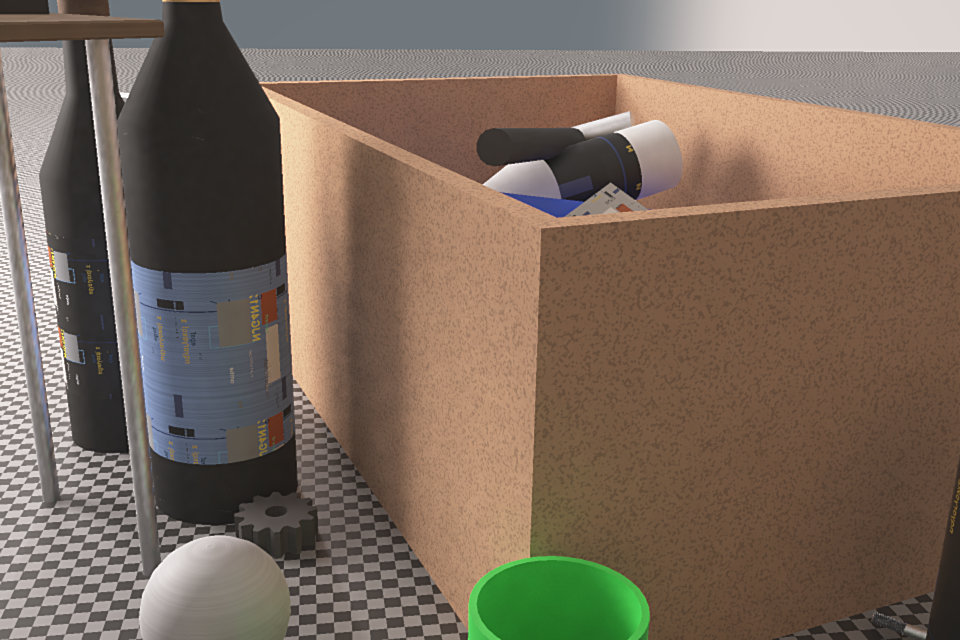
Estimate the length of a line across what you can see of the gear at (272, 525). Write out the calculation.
Physical span ~ 4.5 cm
Endpoints: (235, 527), (317, 523)
Apparent span = sqrt((317 - 235)**2 + (527 - 523)**2) = 82 px
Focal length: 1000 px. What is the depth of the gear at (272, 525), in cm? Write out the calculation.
Distance from the camera = focal length * physical span / apparent span = 1000 * 4.5 / 82 = 54.9 cm
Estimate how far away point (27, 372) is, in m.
0.586
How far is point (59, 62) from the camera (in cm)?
385.1
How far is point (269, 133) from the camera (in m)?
0.546
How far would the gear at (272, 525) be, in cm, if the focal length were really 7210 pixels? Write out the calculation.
Distance from the camera = focal length * physical span / apparent span = 7210 * 4.5 / 82 = 395.7 cm
